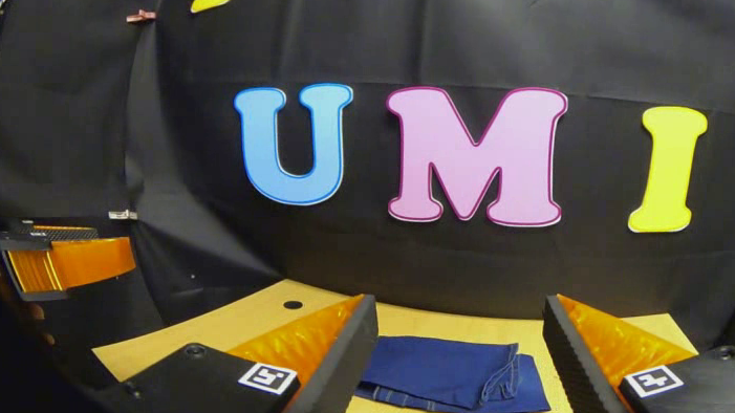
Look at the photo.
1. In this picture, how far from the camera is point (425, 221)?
71 cm
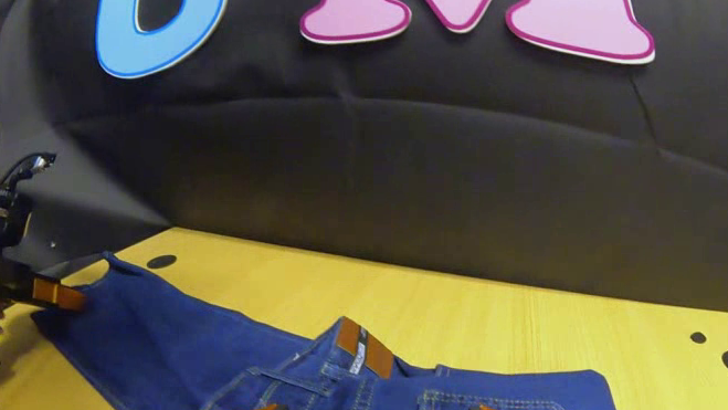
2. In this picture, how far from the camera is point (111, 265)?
45 cm
